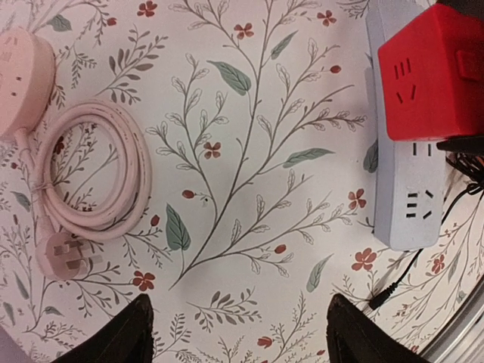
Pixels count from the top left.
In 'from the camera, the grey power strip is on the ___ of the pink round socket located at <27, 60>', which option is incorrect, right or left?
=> left
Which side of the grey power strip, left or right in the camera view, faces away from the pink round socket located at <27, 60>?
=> right
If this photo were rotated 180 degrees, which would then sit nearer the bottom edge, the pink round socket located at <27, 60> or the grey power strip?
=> the pink round socket
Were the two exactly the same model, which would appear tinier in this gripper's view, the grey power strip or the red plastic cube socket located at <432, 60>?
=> the grey power strip
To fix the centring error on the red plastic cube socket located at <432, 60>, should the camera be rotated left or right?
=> right
